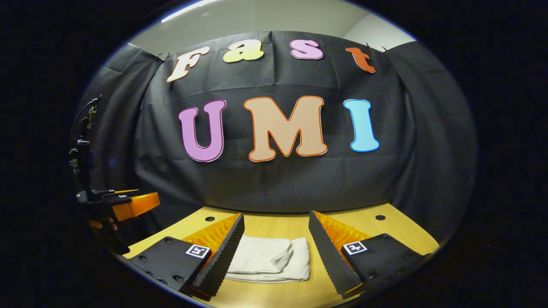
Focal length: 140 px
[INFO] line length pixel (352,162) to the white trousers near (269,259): 580mm
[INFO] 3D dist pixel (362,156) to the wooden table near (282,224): 542mm
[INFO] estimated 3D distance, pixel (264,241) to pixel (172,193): 717mm
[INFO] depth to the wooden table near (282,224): 589mm
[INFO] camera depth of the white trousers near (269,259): 309mm
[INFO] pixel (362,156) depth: 571mm
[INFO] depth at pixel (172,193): 709mm
